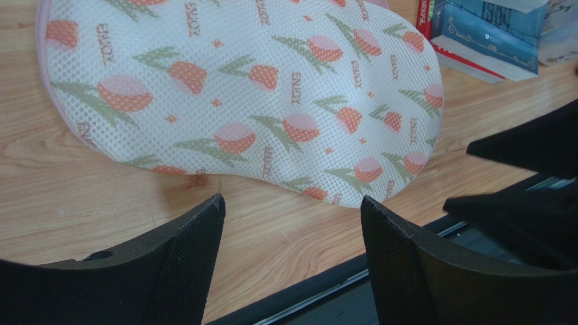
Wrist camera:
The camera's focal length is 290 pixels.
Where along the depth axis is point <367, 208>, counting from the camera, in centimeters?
approx. 13.4 cm
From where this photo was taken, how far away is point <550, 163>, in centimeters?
approx. 23.2 cm
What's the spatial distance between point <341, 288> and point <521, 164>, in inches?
approx. 7.7 in
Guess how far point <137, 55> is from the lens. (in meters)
approx. 0.179 m
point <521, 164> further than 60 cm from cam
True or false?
false
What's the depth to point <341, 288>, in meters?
approx. 0.288 m
